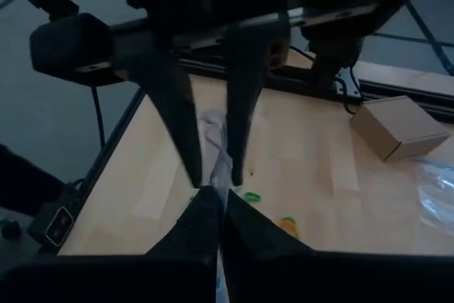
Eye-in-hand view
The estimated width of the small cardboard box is 12.7 cm.
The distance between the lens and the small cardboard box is 46.3 cm.
